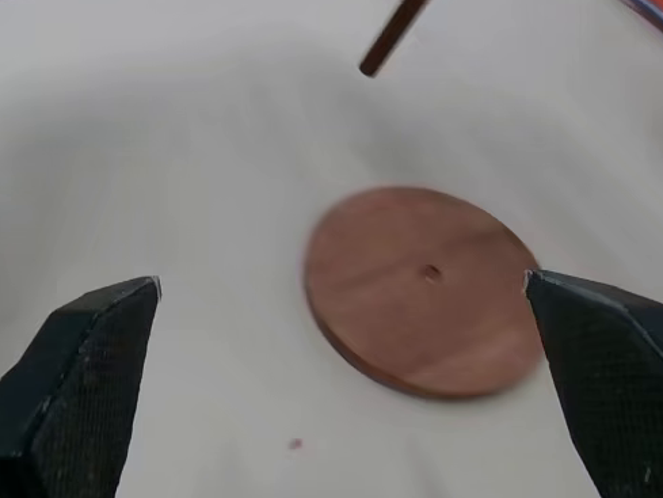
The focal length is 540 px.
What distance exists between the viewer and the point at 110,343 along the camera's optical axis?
0.08 metres

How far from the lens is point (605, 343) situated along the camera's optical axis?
81 mm

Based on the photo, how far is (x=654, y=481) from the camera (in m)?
0.07

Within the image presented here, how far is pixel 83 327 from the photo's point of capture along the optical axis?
2.77 inches

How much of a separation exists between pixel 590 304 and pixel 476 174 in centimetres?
30.4

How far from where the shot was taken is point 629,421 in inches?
2.94

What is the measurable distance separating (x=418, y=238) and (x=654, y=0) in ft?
1.59

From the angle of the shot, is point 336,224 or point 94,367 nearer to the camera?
point 94,367

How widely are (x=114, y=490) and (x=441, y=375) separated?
0.20m

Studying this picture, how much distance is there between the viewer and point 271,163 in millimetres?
342

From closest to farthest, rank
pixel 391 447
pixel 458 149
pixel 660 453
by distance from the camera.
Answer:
pixel 660 453, pixel 391 447, pixel 458 149

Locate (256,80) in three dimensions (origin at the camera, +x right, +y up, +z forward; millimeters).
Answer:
(-55, 124, 390)

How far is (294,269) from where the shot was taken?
0.975 ft

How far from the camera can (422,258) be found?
306 millimetres

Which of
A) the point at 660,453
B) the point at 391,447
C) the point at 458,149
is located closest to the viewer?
the point at 660,453

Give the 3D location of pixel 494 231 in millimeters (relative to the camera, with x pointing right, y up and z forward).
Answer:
(98, 11, 332)

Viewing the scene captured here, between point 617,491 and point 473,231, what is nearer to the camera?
point 617,491

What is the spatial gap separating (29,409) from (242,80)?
36.0cm

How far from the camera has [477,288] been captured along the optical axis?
301 millimetres

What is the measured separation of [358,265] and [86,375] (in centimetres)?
23.1

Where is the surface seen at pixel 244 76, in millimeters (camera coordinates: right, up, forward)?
(-64, 127, 391)

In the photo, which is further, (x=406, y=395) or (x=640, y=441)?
(x=406, y=395)
